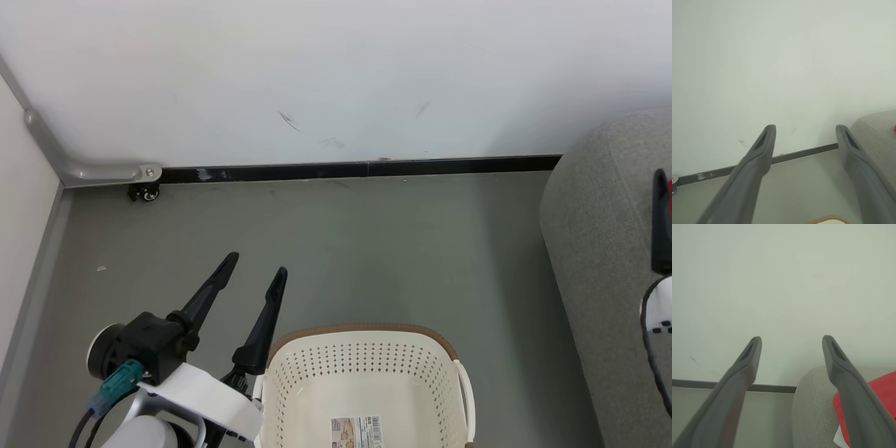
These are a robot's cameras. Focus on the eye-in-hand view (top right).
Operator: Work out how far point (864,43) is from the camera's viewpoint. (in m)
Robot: 0.736
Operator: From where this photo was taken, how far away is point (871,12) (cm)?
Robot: 67.6
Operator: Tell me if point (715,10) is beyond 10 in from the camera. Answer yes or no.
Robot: yes
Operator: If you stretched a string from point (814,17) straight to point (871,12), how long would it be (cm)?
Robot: 30.4
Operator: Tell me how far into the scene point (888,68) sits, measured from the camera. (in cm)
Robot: 83.6
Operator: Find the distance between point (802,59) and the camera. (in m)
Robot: 0.698
